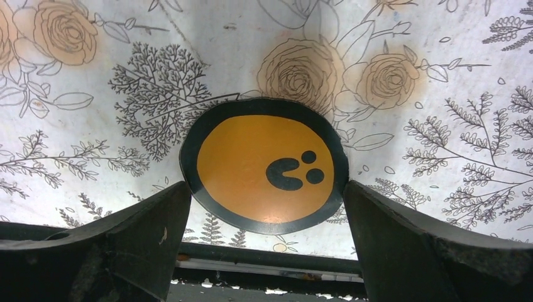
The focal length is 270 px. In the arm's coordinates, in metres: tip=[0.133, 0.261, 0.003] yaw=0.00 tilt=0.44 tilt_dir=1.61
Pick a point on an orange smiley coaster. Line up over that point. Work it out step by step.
Orange smiley coaster: at (263, 160)
Going straight down, the gripper lands at: (267, 187)
Error right in the picture ≈ -0.002 m
Error up in the picture ≈ 0.016 m
Picture right, in the arm's axes = (cos(yaw), sin(yaw)) = (cos(0.00), sin(0.00)) = (1.000, 0.000)
Picture up, in the arm's axes = (-sin(yaw), cos(yaw)) = (0.000, 1.000)
Move = error right · picture right + error up · picture up = -0.002 · (1.000, 0.000) + 0.016 · (0.000, 1.000) = (-0.002, 0.016) m
Target = tip + move = (0.133, 0.261) + (-0.002, 0.016) = (0.131, 0.277) m
Length of the move = √((-0.002)² + 0.016²) = 0.016 m
Lined up to begin with (within 0.02 m)? 0.016 < 0.02, so yes
